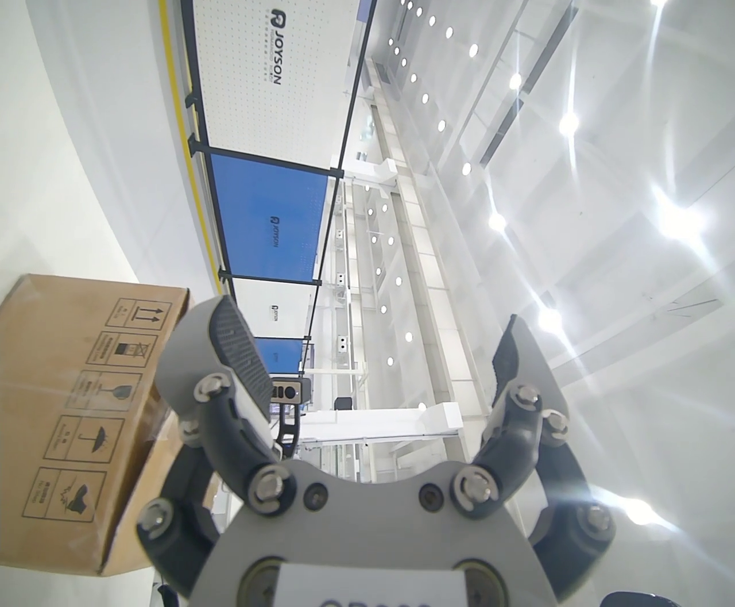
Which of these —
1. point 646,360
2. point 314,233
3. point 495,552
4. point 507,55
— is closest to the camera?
point 495,552

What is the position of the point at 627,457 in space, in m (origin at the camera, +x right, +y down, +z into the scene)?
(3.381, 2.072, 3.396)

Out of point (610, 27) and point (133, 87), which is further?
point (610, 27)

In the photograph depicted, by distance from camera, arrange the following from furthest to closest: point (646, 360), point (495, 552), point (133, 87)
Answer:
point (646, 360) → point (133, 87) → point (495, 552)

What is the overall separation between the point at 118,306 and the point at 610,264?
504.1 centimetres

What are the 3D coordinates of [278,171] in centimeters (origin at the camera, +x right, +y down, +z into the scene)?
(-78.0, -108.0, 220.3)

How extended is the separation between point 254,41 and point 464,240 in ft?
18.10

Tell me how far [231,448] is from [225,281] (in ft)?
11.54

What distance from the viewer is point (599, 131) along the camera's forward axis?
3.77 meters

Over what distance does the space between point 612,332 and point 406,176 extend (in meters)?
6.54

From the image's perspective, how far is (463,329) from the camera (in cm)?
626.1

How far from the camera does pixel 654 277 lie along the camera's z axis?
10.682 ft

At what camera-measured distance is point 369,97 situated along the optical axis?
916.3cm

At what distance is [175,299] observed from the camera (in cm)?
27.3

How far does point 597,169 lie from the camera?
385.9 centimetres

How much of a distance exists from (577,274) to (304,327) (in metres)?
4.24

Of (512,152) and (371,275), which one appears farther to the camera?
(371,275)

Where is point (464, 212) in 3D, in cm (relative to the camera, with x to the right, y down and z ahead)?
(210.3, -213.2, 640.2)

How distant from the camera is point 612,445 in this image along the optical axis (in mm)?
3567

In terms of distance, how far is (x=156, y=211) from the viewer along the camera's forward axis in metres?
1.64

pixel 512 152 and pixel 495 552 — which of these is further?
pixel 512 152

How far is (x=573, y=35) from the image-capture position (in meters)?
3.93

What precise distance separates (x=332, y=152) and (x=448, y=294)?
513.9cm
